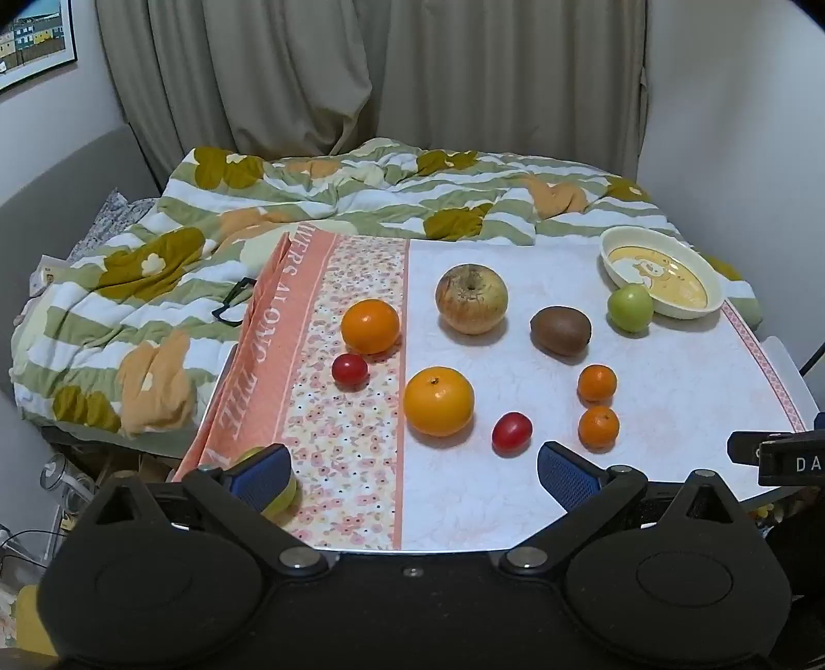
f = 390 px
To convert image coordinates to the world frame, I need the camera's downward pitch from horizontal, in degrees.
44
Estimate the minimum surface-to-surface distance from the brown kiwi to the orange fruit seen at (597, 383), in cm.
3
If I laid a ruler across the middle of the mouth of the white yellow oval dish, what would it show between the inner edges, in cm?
19
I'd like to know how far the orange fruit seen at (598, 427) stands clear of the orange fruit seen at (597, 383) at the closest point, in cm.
2
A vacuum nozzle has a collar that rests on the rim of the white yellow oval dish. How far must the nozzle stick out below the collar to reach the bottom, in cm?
3
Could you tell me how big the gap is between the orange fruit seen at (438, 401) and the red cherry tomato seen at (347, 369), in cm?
6
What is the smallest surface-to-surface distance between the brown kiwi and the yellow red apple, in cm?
3
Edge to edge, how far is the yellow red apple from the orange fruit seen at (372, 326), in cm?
4
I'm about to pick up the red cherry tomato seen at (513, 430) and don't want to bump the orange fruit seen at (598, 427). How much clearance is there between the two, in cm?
4
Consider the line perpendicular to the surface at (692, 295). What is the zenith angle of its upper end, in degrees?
3
